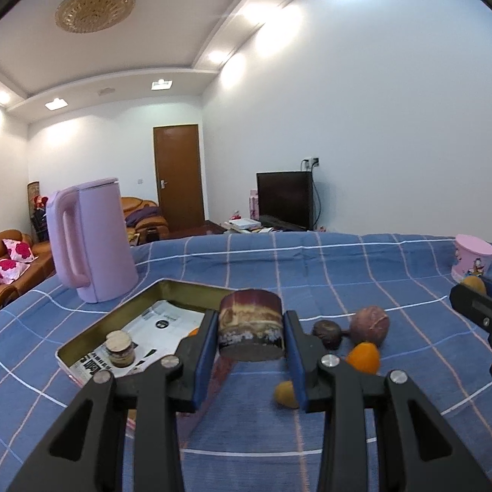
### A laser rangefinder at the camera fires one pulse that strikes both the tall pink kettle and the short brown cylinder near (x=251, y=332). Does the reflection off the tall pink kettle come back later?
yes

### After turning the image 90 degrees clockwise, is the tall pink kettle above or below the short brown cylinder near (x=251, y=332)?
above

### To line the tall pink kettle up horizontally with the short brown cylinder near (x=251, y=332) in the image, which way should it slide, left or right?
right

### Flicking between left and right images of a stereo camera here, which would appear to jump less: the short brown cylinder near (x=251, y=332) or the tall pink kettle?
the tall pink kettle

